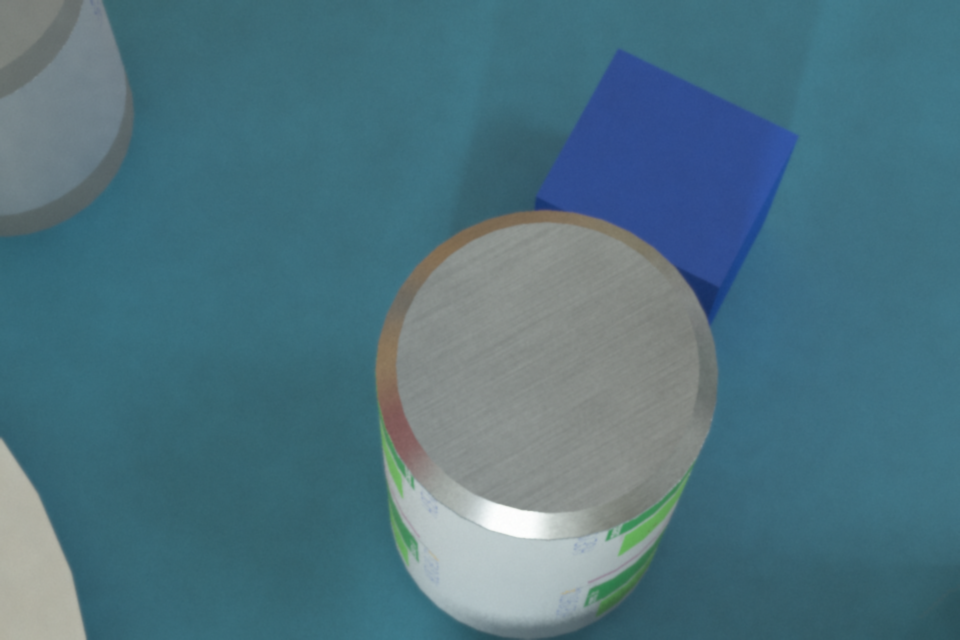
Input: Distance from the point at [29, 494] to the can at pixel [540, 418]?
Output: 0.155 meters
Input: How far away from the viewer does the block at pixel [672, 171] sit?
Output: 0.505 meters
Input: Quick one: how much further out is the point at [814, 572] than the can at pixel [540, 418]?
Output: 0.116 meters
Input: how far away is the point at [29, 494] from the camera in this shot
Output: 0.519 meters
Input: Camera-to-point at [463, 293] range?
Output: 0.427 meters
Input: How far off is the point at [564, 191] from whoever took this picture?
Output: 0.503 meters
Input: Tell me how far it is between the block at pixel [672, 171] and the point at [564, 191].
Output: 0.025 meters
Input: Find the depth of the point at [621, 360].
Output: 0.423 meters
